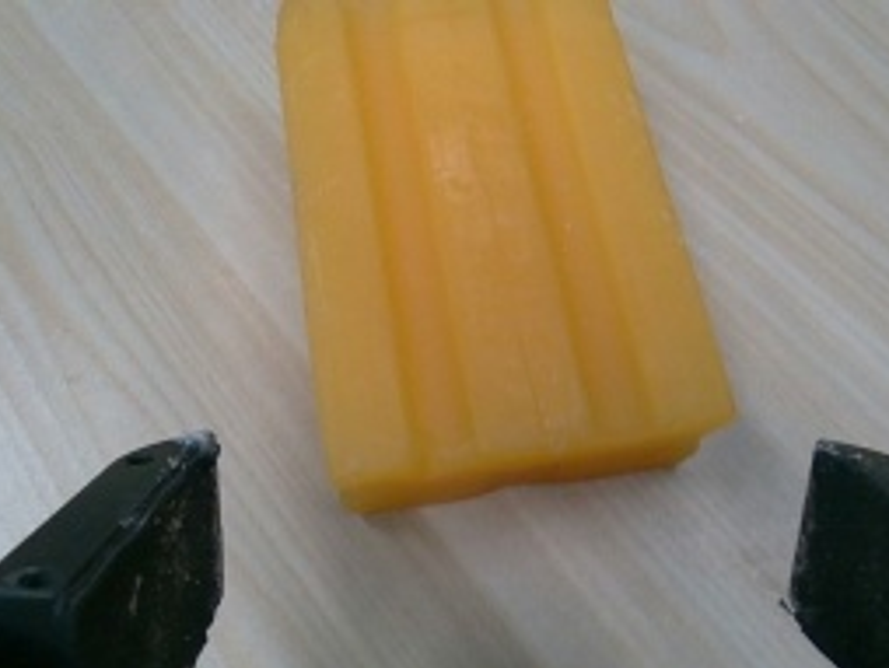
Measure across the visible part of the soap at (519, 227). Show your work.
Actual span ≈ 6.8 cm
Opposite edges: (302, 260), (669, 205)
Span in pixels = √((669 - 302)² + (260 - 205)²) = 371 px
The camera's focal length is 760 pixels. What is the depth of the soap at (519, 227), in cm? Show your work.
Distance from the camera = focal length · actual span / span in pixels = 760 · 6.8 / 371 = 13.9 cm
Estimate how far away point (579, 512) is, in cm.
15.3
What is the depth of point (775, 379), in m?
0.162
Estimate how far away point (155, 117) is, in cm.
18.5
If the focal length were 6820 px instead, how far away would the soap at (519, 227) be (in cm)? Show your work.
Distance from the camera = focal length · actual span / span in pixels = 6820 · 6.8 / 371 = 125.0 cm
